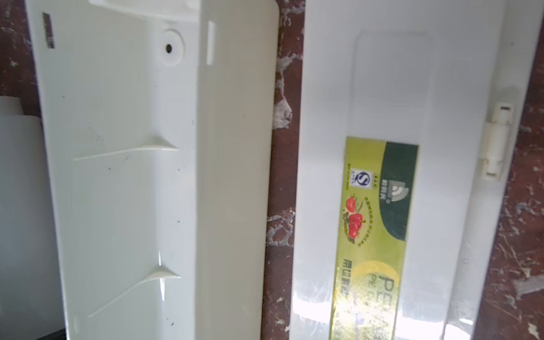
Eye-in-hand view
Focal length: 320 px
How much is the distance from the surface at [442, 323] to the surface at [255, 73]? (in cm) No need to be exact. They're about 14cm apart.
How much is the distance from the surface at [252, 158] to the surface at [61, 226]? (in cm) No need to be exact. They're about 9cm apart.
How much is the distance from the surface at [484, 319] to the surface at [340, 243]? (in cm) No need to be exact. They're about 9cm apart.
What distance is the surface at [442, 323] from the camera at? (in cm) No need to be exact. Its depth is about 13cm.
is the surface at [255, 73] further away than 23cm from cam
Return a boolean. False
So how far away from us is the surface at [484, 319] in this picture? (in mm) I'd say 150mm.
